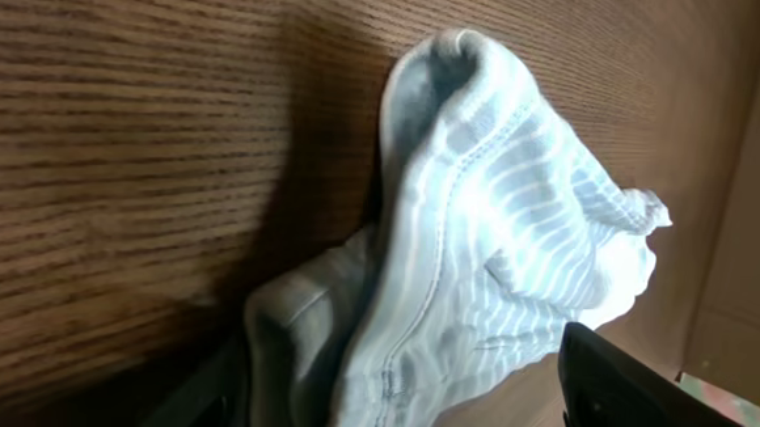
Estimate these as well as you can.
Question: How far away is the striped cloth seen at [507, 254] from the hand's fingertips?
a) 8.9 cm
b) 5.4 cm
Answer: b)

